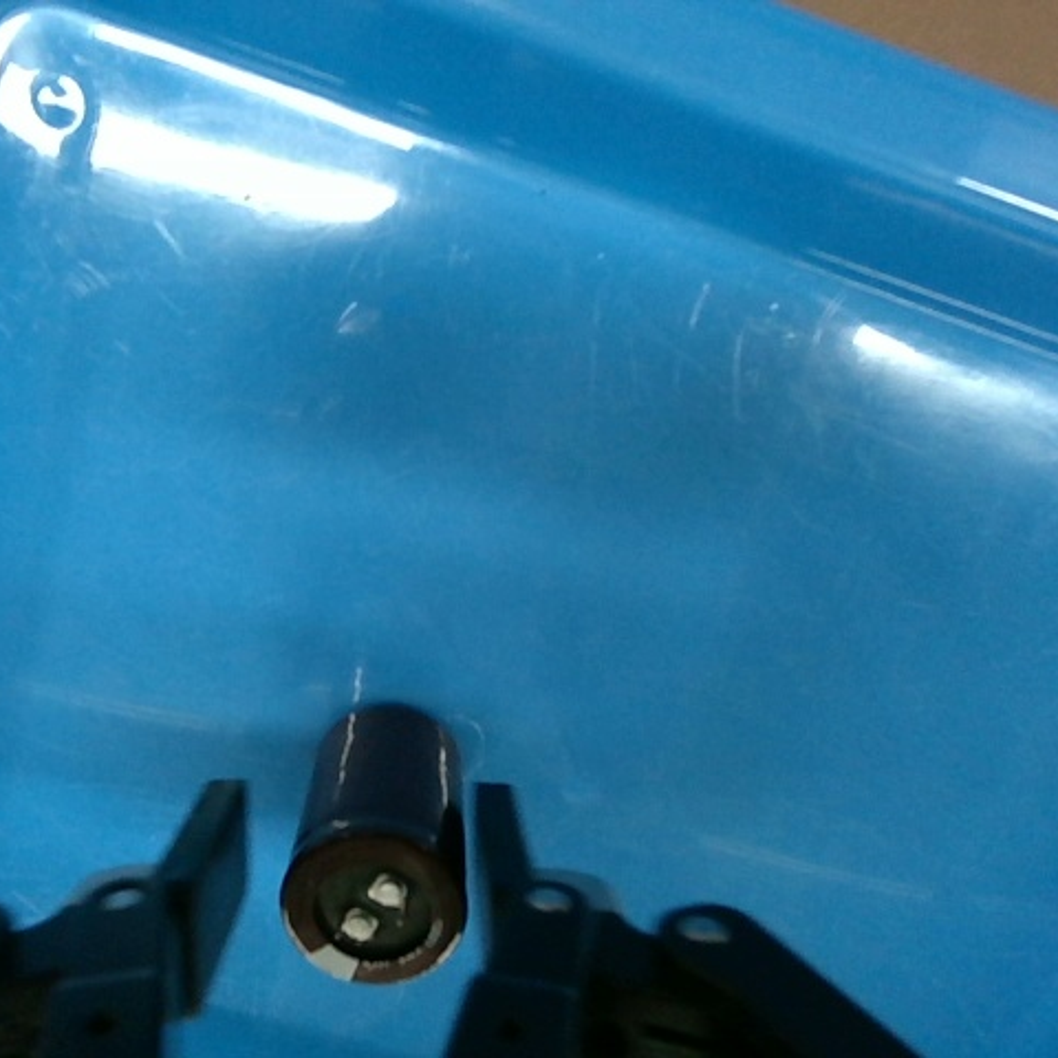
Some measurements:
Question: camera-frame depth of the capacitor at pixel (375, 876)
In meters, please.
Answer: 0.137

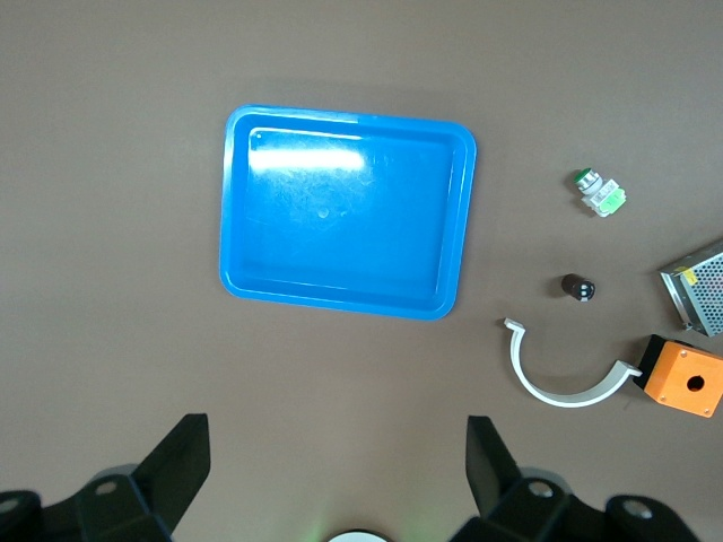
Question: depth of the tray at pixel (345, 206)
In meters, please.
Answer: 0.616

